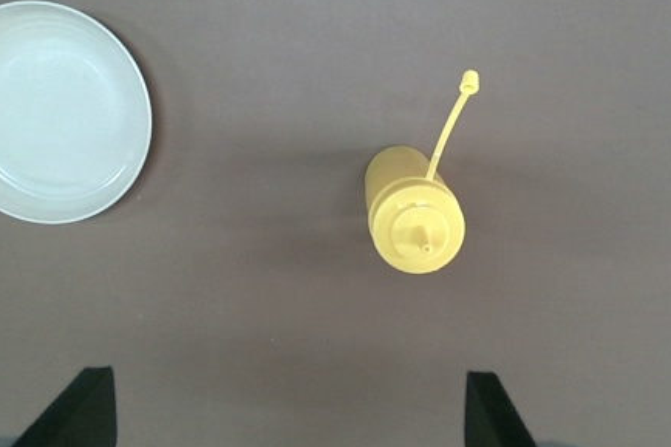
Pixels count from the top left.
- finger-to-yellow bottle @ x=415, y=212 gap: 23.6 centimeters
